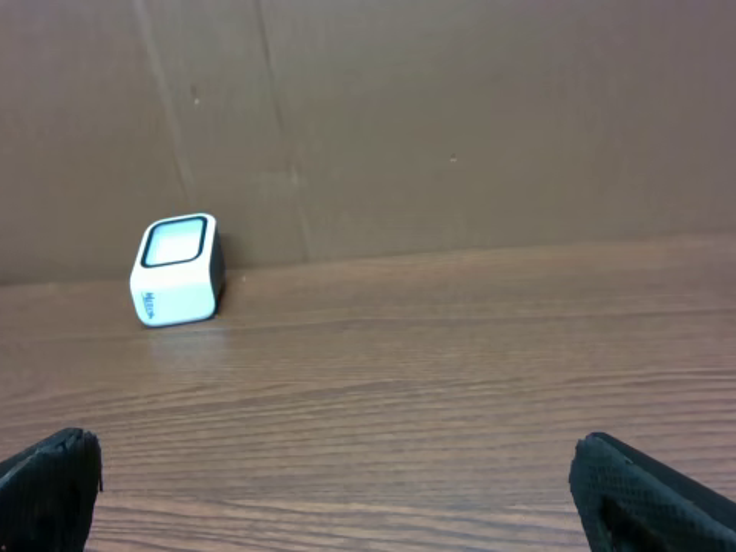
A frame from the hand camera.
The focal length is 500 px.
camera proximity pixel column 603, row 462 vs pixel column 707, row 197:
Pixel column 603, row 462
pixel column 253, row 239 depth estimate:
26 inches
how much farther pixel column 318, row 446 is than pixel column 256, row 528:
2 inches
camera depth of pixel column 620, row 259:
22 inches
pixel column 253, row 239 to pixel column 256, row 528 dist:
17 inches
